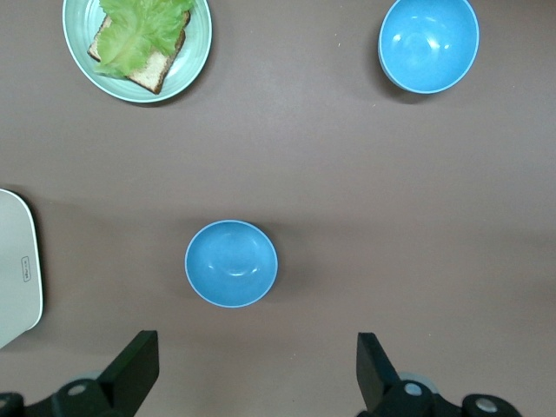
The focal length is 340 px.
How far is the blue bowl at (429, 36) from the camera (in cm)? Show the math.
Actual span ≈ 12.9 cm
Opposite edges: (379, 46), (478, 46)
Apparent span = 478 - 379 = 99 px
Depth = focal length * actual span / apparent span = 340 * 12.9 / 99 = 44.3 cm
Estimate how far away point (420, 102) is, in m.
0.51
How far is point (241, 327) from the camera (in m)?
0.57
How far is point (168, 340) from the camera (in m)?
0.57
